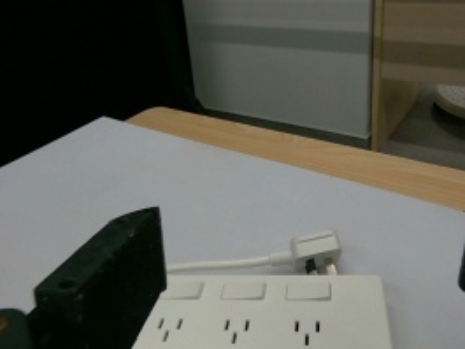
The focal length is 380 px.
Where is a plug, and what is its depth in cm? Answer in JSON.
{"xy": [314, 248], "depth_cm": 27.5}
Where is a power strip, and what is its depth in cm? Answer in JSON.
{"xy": [269, 344], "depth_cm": 22.4}
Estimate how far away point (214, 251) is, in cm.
32.9
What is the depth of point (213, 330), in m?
0.235
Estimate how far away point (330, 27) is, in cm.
137.6
